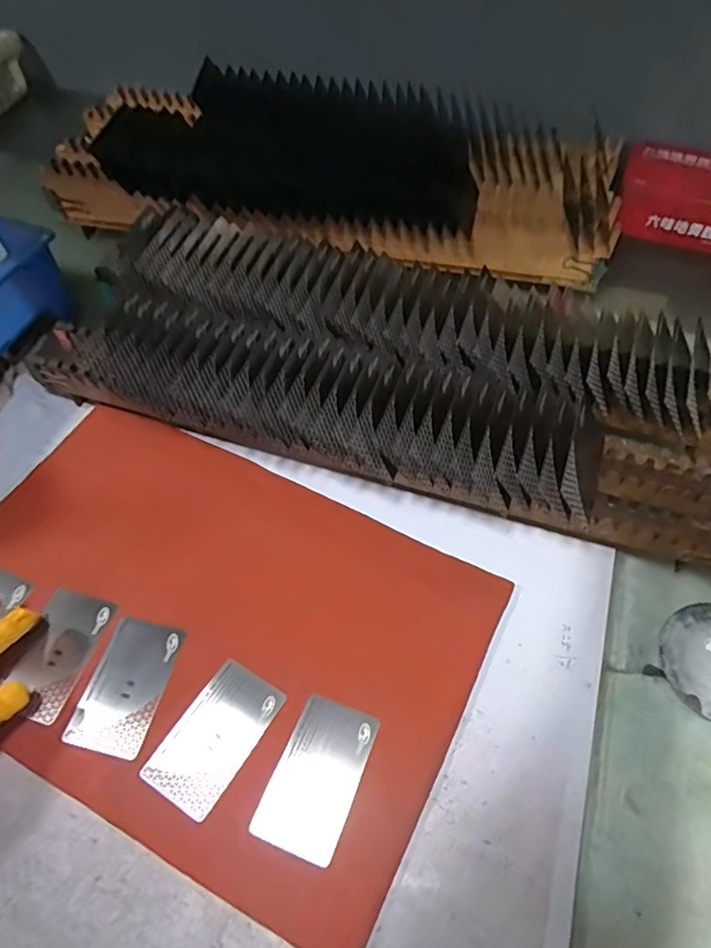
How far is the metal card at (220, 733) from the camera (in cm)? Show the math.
Edge pixels: (260, 678), (168, 801)
Actual span ≈ 9.9 cm
Span in pixels = √((260 - 168)² + (801 - 678)²) = 154 px
Focal length ≈ 550 px
Depth = focal length · actual span / span in pixels = 550 · 9.9 / 154 = 35.4 cm
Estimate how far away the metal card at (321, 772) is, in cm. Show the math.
Edge pixels: (350, 708), (287, 853)
Actual span ≈ 9.9 cm
Span in pixels = √((350 - 287)² + (853 - 708)²) = 158 px
Depth = focal length · actual span / span in pixels = 550 · 9.9 / 158 = 34.5 cm
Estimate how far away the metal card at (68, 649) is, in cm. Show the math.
Edge pixels: (93, 598), (28, 719)
Actual span ≈ 9.4 cm
Span in pixels = √((93 - 28)² + (719 - 598)²) = 137 px
Depth = focal length · actual span / span in pixels = 550 · 9.4 / 137 = 37.7 cm
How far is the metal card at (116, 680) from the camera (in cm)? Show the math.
Edge pixels: (148, 622), (96, 753)
Actual span ≈ 9.5 cm
Span in pixels = √((148 - 96)² + (753 - 622)²) = 141 px
Depth = focal length · actual span / span in pixels = 550 · 9.5 / 141 = 37.1 cm
